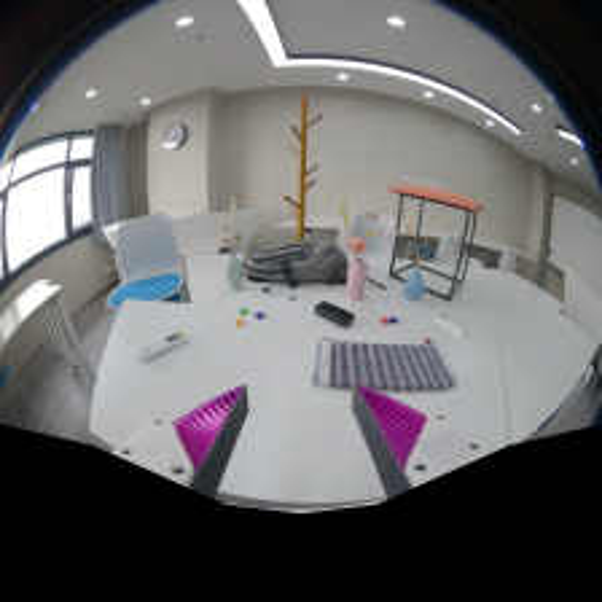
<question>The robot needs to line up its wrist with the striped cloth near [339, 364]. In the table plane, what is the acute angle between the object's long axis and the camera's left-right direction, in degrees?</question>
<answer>7</answer>
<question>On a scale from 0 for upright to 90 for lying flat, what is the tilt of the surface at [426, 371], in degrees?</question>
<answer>88</answer>
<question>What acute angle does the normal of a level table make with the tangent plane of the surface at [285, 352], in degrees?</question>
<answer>90</answer>
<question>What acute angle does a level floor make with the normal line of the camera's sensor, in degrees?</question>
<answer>27</answer>
